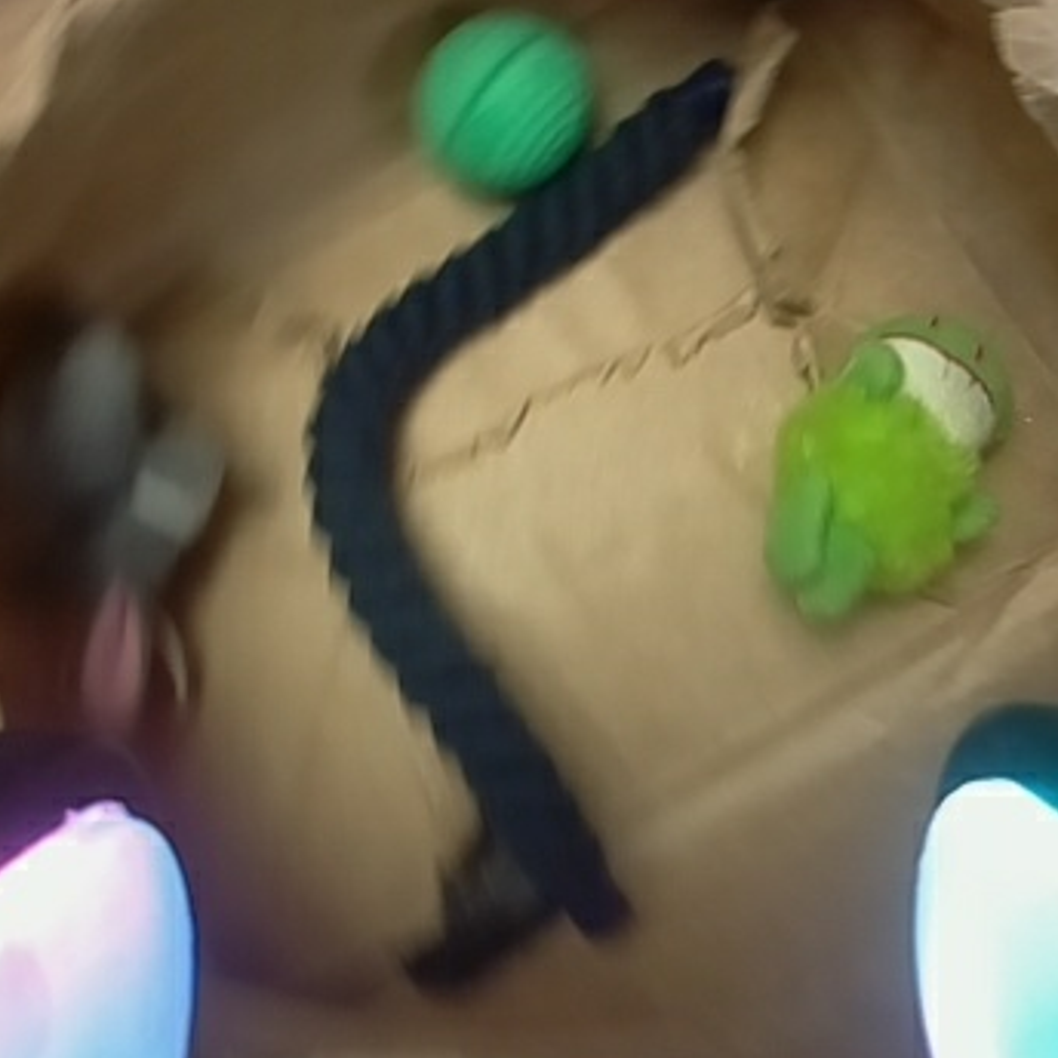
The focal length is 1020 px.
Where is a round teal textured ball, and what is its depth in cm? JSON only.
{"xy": [505, 103], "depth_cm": 23.1}
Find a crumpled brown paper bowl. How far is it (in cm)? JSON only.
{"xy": [201, 90], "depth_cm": 23.0}
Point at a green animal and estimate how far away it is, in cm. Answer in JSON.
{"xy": [884, 475], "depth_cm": 20.6}
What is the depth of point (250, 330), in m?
0.257
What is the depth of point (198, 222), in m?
0.255
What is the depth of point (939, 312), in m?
0.250
